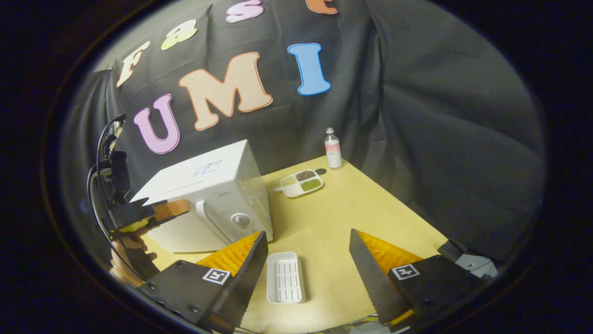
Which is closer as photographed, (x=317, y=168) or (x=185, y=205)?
(x=185, y=205)

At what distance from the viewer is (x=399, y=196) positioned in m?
0.822

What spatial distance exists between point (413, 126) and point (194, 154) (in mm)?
1051

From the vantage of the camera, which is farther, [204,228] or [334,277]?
[204,228]

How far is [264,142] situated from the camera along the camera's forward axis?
2.260 feet

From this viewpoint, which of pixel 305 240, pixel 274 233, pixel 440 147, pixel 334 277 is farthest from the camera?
pixel 440 147

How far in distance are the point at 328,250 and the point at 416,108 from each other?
0.752m

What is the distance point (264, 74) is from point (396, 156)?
0.814 m

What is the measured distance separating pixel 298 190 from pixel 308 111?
0.392 metres

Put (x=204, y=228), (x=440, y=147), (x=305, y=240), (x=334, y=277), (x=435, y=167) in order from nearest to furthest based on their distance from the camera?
(x=334, y=277)
(x=204, y=228)
(x=305, y=240)
(x=440, y=147)
(x=435, y=167)

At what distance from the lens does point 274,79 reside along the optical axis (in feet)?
1.865

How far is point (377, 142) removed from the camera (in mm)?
806

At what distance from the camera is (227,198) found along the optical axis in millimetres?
295

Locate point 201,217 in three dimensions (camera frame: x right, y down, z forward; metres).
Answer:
(-0.201, 0.120, 0.279)

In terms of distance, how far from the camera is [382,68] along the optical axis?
1.973 ft

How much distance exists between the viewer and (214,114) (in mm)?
574

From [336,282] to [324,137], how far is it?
2.173 feet

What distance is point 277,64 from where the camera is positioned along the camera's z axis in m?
0.537

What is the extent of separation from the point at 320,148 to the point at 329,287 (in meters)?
0.657

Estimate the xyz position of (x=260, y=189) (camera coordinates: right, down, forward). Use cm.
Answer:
(-11.0, 7.8, 48.0)

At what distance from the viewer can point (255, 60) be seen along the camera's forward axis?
50.7cm

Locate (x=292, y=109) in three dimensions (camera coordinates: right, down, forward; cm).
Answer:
(-1.9, -28.0, 65.3)
